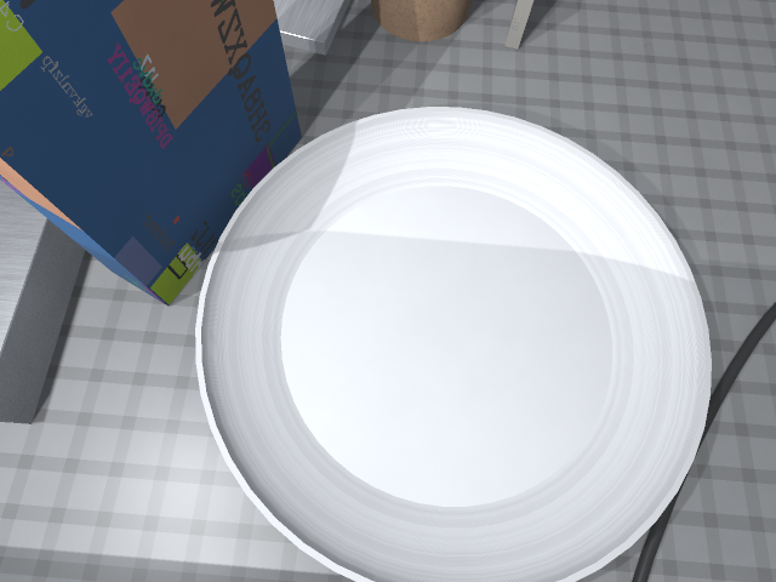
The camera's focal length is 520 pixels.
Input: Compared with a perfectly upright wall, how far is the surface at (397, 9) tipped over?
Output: roughly 5 degrees
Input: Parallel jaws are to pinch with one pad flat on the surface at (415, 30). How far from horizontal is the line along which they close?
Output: roughly 5 degrees
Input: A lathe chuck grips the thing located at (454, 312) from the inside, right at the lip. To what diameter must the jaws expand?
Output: roughly 25 centimetres
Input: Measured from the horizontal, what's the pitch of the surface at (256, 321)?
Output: roughly 31 degrees
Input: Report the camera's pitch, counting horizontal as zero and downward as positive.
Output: roughly 69 degrees
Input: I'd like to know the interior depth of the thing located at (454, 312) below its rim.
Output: roughly 3 centimetres
